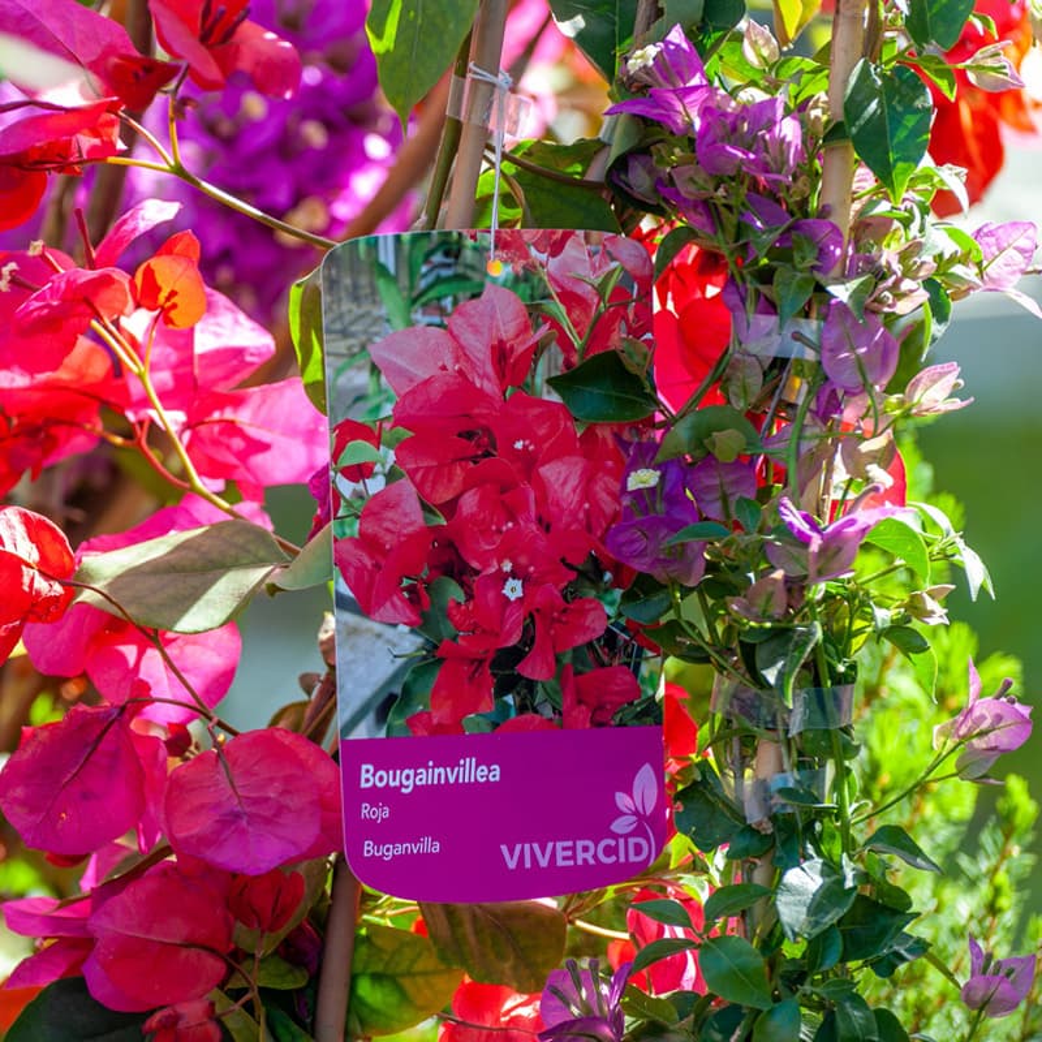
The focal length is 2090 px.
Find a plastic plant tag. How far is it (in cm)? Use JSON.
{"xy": [490, 564], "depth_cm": 46.1}
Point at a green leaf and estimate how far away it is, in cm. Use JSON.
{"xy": [184, 576], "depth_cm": 48.8}
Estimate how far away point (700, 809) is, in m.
0.460
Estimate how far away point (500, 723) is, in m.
0.467
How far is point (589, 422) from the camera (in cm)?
46.6
